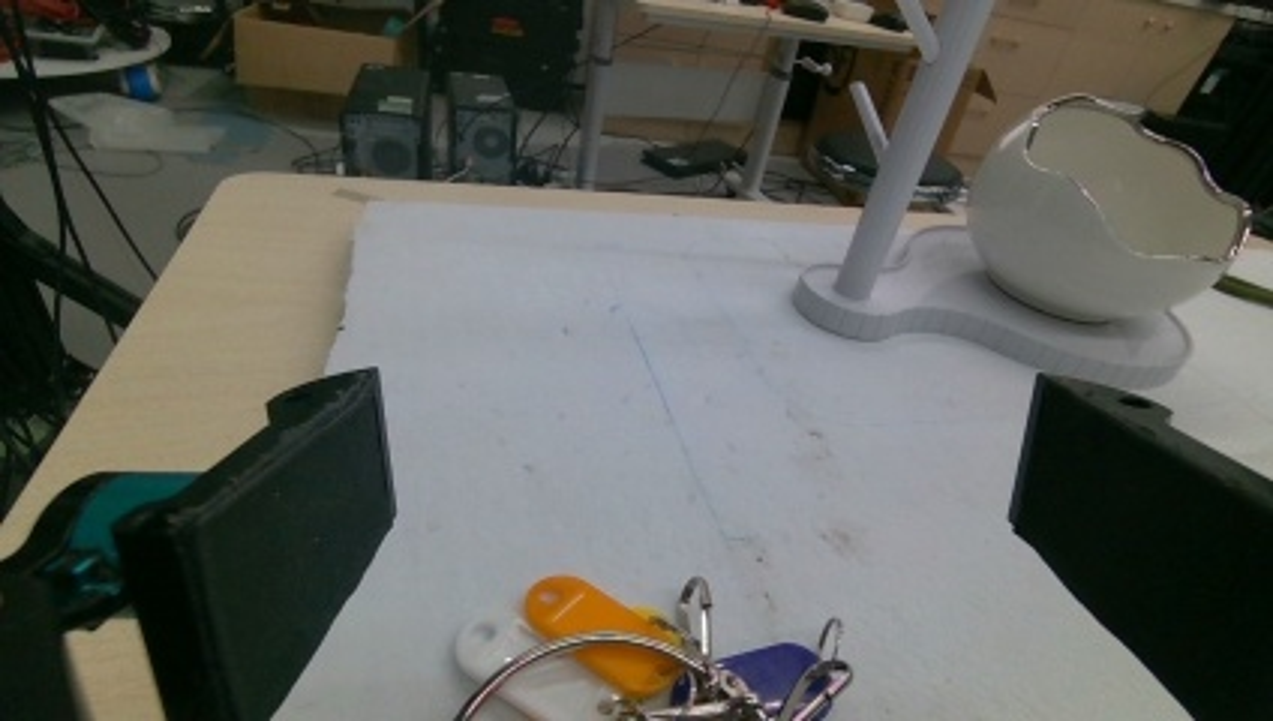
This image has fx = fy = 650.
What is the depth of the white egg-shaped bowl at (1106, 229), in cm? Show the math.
True size ~ 12.5 cm
Edge pixels: (998, 146), (1195, 293)
Apparent size = sqrt((1195 - 998)**2 + (293 - 146)**2) = 246 px
Depth = focal length * true size / apparent size = 650 * 12.5 / 246 = 33.0 cm
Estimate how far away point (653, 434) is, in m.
0.261
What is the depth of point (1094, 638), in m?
0.216
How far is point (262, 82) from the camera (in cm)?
219.9
